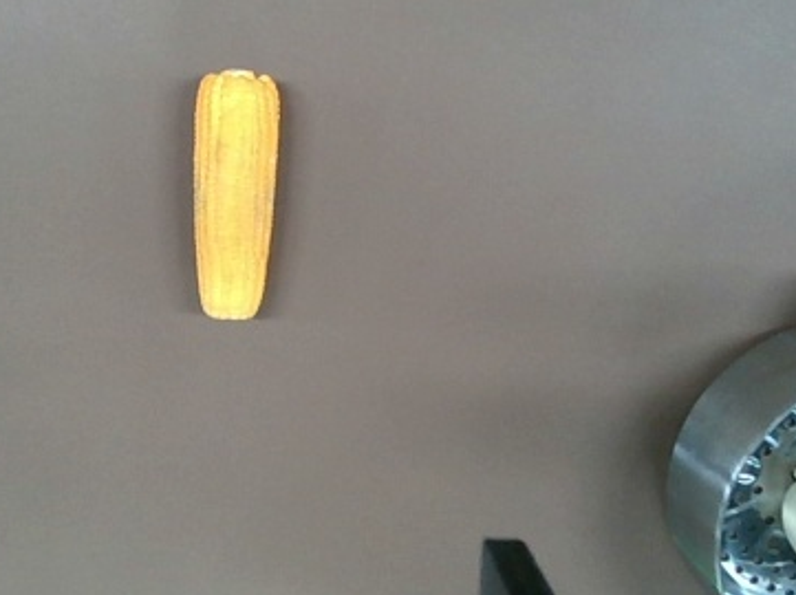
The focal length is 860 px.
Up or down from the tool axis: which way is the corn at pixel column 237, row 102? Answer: up
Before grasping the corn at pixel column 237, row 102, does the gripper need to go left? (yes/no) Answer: Yes.
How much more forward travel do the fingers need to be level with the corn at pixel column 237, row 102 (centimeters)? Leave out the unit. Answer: 35.4
